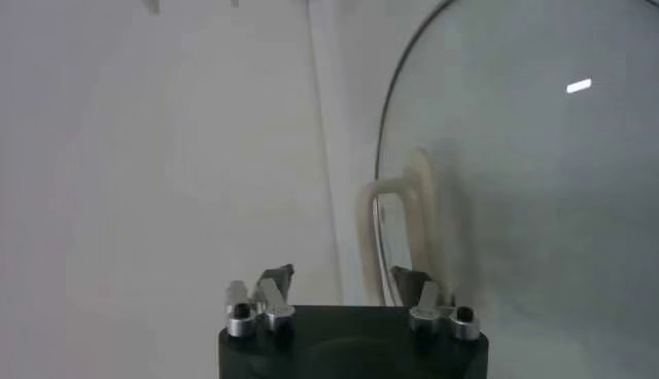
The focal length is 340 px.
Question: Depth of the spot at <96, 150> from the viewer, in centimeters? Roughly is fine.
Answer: 49 centimeters.

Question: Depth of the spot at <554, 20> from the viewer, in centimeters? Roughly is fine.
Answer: 15 centimeters.

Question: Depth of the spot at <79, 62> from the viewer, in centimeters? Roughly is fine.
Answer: 48 centimeters.

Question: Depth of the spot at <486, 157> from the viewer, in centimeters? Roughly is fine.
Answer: 20 centimeters.

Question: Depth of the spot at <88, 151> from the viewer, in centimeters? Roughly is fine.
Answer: 49 centimeters.

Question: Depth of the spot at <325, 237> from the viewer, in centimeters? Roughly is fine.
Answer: 56 centimeters.

